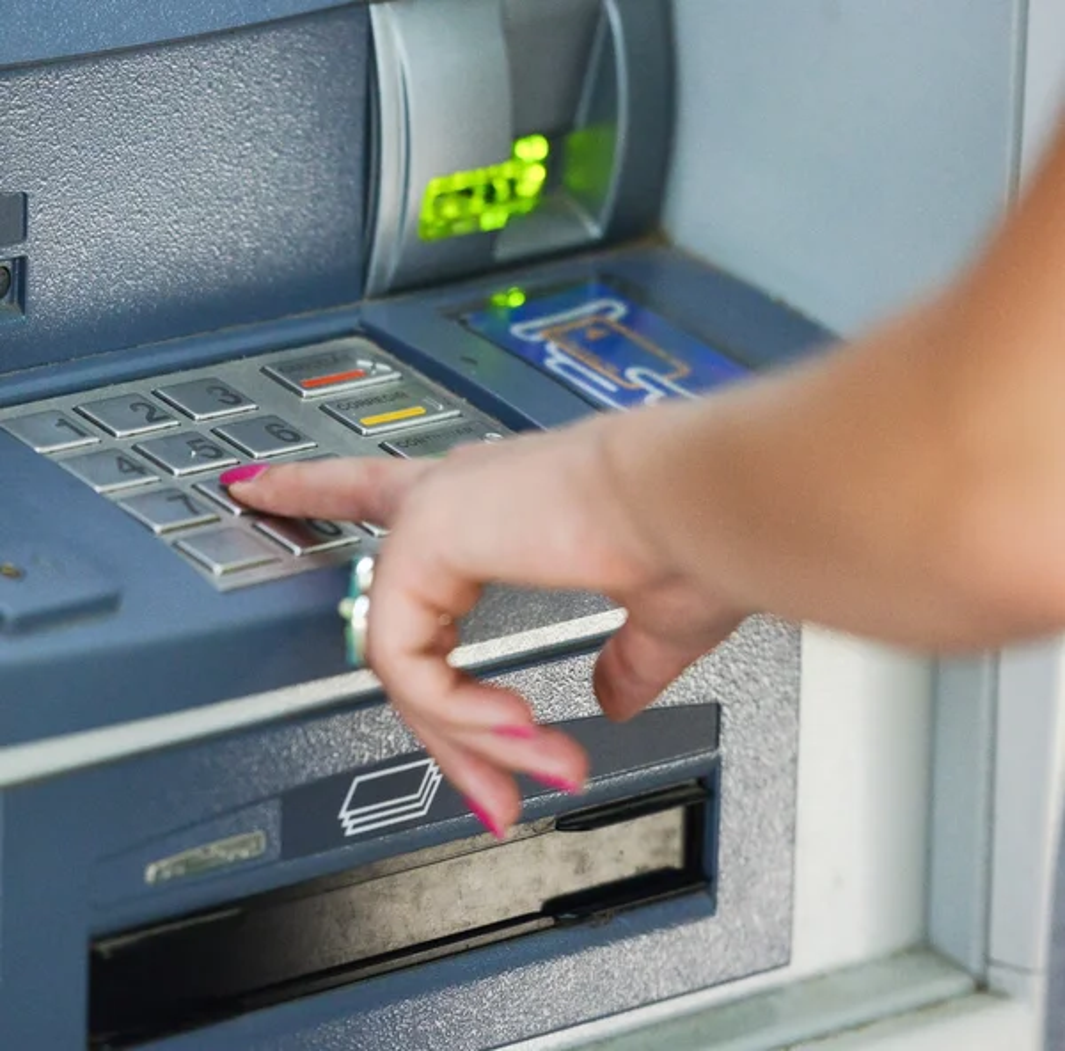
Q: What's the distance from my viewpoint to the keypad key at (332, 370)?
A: About 1005 millimetres.
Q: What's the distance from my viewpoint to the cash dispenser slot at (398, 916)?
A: About 969 millimetres.
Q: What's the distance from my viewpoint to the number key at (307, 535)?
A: About 924 millimetres.
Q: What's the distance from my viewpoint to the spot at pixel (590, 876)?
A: About 1002 millimetres.
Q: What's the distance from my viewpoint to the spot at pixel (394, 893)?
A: About 965 millimetres.
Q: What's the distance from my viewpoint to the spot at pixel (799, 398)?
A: About 689 millimetres.
